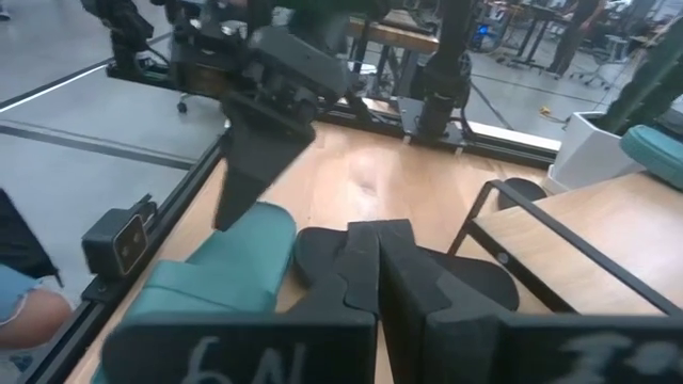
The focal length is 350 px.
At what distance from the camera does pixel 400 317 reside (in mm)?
74

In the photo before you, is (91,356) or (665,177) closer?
(91,356)

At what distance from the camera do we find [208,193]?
443mm

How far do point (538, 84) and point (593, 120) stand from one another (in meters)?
4.450

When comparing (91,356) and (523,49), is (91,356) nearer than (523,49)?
Yes

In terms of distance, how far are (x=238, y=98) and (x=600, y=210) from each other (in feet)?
0.996

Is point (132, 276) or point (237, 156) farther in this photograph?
point (132, 276)

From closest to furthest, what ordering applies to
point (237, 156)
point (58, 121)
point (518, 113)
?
point (237, 156) → point (58, 121) → point (518, 113)

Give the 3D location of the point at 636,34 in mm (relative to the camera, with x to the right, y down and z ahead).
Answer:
(3509, -1842, 4078)

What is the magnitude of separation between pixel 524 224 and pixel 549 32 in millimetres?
5357

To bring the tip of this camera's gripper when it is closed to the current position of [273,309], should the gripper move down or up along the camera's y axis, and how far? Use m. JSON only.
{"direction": "down", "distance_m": 0.077}

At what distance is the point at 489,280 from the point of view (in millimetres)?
365

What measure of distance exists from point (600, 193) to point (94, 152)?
2.156 meters

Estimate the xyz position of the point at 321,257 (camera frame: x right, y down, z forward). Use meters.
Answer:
(-0.020, 0.069, 0.351)

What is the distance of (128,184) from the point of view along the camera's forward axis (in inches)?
65.03

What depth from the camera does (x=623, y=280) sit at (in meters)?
0.172

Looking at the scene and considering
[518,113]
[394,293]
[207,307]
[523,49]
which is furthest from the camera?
[523,49]

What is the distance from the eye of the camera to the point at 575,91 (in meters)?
4.288

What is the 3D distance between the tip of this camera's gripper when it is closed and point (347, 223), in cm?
33.7

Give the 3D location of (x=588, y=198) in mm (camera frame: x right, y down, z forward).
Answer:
(220, 8, 306)

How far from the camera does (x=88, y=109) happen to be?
2179 mm

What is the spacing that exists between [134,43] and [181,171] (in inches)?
50.15

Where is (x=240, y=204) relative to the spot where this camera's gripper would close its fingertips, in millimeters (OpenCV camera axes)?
(-74, -9, 107)

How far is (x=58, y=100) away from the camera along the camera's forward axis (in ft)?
7.257

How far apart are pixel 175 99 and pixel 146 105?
20.5 centimetres

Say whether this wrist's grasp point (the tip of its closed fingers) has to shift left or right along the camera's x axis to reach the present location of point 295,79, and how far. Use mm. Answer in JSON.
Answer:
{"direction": "left", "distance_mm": 36}

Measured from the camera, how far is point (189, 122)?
225.9 cm
